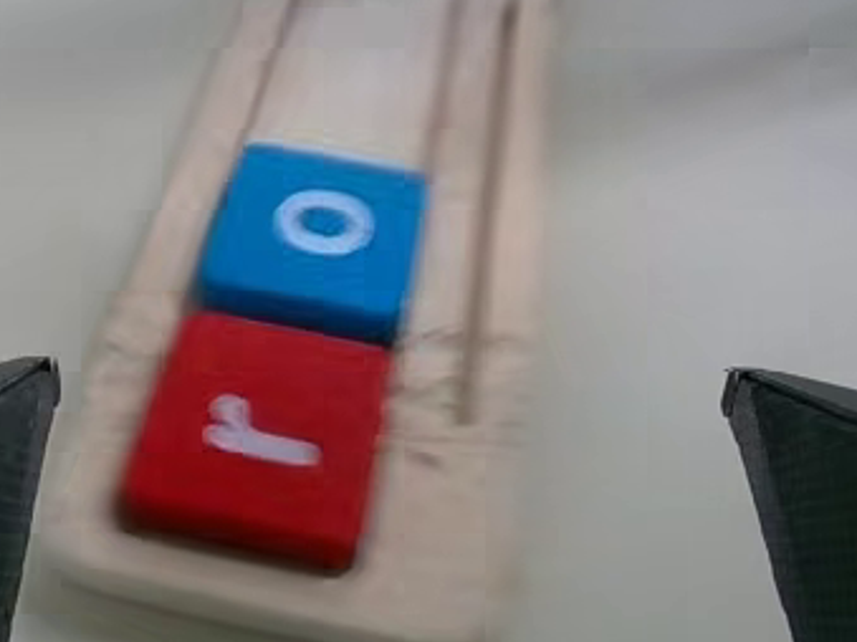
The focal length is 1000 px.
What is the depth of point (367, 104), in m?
0.178
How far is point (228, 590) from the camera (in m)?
0.114
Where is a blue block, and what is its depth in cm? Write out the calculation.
Position in the image: (314, 231)
Edges: (214, 221), (412, 261)
Apparent size = sqrt((412 - 214)**2 + (261 - 221)**2) = 202 px
Actual size ~ 2.9 cm
Depth = focal length * actual size / apparent size = 1000 * 2.9 / 202 = 14.4 cm
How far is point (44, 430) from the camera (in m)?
0.103
